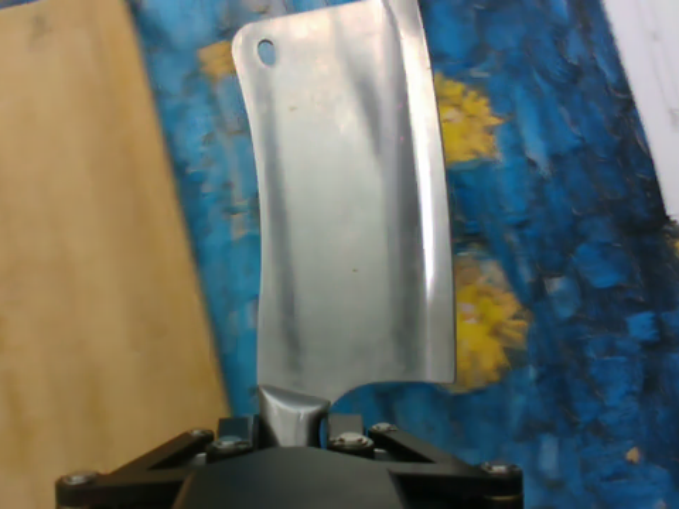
the spot at pixel x=198, y=222 distance from lens (inches)	13
the spot at pixel x=579, y=276 camera distance (inches)	13
range to the spot at pixel x=7, y=112 (inches)	12
depth to the spot at pixel x=181, y=215 (inches)	12
distance camera to the spot at pixel x=490, y=450 (inches)	13
